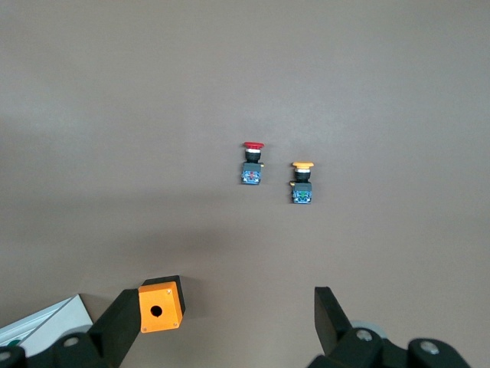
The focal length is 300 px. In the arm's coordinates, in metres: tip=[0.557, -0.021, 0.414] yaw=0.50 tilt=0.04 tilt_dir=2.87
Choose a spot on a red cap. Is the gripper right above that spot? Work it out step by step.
Red cap: at (250, 145)
Where the gripper would land: (245, 197)
Offset right in the image ~ 0.011 m
Offset up in the image ~ 0.099 m
Image right, in the arm's axes = (cos(yaw), sin(yaw)) = (cos(0.50), sin(0.50)) = (0.878, 0.479)
Image up, in the arm's axes = (-sin(yaw), cos(yaw)) = (-0.479, 0.878)
Move = offset right * image right + offset up * image up = 0.011 * (0.878, 0.479) + 0.099 * (-0.479, 0.878) = (-0.038, 0.092) m
Target = tip + move = (0.557, -0.021) + (-0.038, 0.092) = (0.519, 0.071) m
Distance to move = sqrt((-0.038)**2 + 0.092**2) = 0.100 m
Lined up (within 0.02 m)? 0.100 >= 0.02, so no
